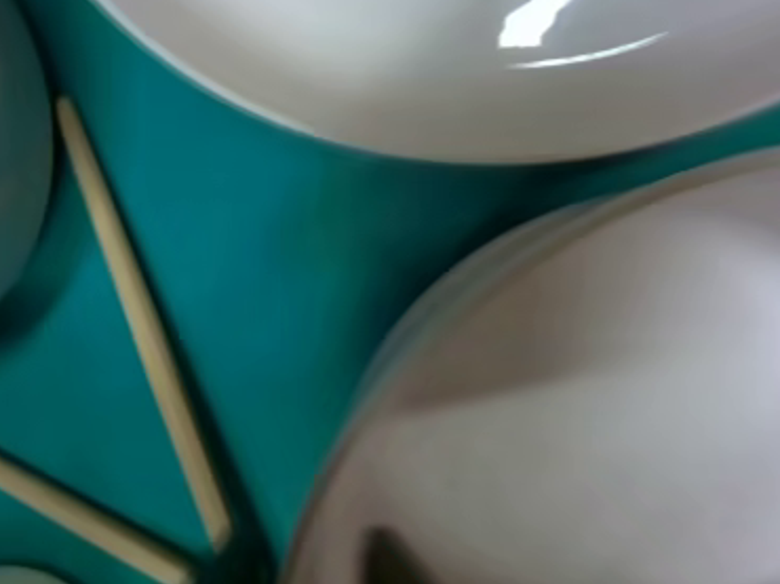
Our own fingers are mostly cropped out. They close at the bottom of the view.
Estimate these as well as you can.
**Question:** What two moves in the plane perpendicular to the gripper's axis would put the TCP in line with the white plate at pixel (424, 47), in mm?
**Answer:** 20 mm right, 63 mm up.

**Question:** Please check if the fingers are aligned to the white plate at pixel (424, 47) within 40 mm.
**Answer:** Nope.

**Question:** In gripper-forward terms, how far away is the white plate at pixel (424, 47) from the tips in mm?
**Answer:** 57 mm.

